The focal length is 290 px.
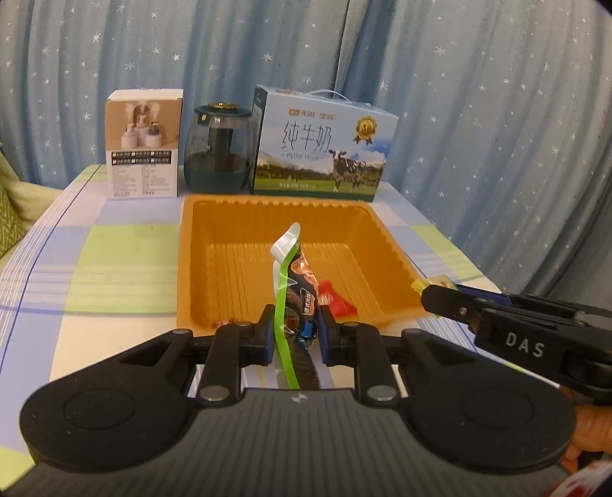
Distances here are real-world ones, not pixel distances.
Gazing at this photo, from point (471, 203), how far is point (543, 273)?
58.2 centimetres

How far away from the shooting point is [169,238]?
1.281ft

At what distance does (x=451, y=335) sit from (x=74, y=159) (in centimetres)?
120.7

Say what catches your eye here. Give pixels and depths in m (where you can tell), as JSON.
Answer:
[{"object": "red packet", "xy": [339, 300], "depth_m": 0.326}, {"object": "green-edged snack packet", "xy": [293, 291], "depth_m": 0.155}, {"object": "orange tray", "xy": [199, 245]}]

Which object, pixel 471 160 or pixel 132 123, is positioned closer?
pixel 132 123

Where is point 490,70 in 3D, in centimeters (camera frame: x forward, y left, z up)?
(58.5, -56.3, 50.2)

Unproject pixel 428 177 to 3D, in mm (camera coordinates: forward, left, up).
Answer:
(808, -400, 198)

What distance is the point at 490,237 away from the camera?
38.90 inches

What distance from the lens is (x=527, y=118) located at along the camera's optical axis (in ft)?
2.24

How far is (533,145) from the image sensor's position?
2.395ft

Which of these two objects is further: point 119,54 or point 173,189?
point 119,54

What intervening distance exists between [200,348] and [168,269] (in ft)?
0.94

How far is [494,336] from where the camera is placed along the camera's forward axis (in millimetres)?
104

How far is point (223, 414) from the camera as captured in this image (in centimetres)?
5.2

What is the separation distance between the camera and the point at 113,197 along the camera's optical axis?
43.7cm

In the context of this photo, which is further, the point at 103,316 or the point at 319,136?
the point at 319,136

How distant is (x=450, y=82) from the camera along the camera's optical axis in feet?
2.07

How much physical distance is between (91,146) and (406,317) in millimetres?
1003
